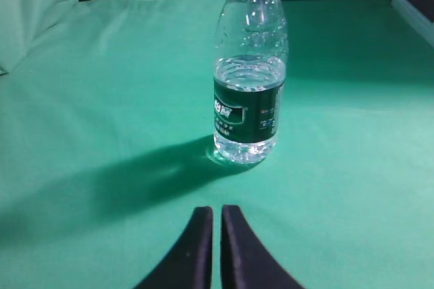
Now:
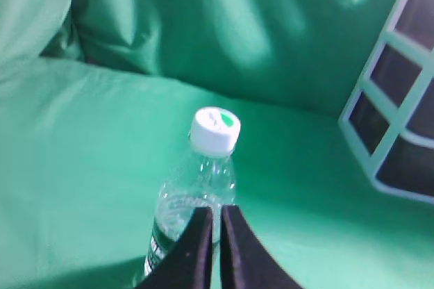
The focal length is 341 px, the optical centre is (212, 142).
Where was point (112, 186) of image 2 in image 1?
[171, 88]
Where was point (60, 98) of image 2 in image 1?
[107, 30]
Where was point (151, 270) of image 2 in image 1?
[219, 134]
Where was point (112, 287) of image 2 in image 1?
[188, 158]
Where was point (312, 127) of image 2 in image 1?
[364, 12]
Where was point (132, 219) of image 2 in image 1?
[195, 110]
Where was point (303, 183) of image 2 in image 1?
[361, 61]
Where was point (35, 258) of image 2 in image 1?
[117, 145]
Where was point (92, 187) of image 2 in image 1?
[153, 91]
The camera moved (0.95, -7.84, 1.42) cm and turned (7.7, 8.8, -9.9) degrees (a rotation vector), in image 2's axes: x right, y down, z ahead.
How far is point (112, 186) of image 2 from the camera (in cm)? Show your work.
In image 1: (171, 88)
Lens distortion: small
Corrected for the turn = (171, 88) rotated by (-7.7, -8.8, 9.9) degrees = (124, 122)
Parallax in y = 122 - 186 = -64 px
Pixels from centre = 122 - 142 = -20 px
Depth = (focal length × move down - pixels from centre × move ahead) / parallax = (341 × (-7.84) - (-20) × 1.42) / (-64) = (-2673.44 - (-28.4)) / (-64) = -2645.04 / (-64) = 41.3 cm
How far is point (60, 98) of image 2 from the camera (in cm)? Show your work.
In image 1: (107, 30)
Lens distortion: small
Corrected for the turn = (107, 30) rotated by (-7.7, -8.8, 9.9) degrees = (70, 53)
Parallax in y = 53 - 98 = -45 px
Pixels from centre = 53 - 142 = -89 px
Depth = (focal length × move down - pixels from centre × move ahead) / parallax = (341 × (-7.84) - (-89) × 1.42) / (-45) = (-2673.44 - (-126.38)) / (-45) = -2547.06 / (-45) = 56.6 cm
